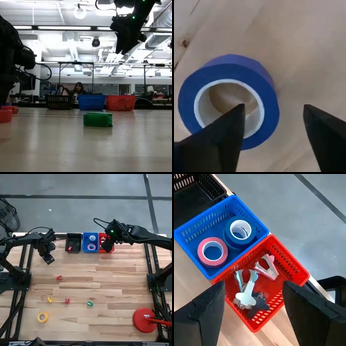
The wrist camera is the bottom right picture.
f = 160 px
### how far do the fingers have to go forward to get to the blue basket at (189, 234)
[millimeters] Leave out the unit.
213

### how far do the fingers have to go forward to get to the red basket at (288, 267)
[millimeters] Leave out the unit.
197

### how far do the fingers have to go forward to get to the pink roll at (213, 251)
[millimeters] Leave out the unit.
220

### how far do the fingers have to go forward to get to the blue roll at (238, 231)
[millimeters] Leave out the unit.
237

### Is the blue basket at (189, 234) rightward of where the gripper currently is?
no

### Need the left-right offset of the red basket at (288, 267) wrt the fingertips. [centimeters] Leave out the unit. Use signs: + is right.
8.7

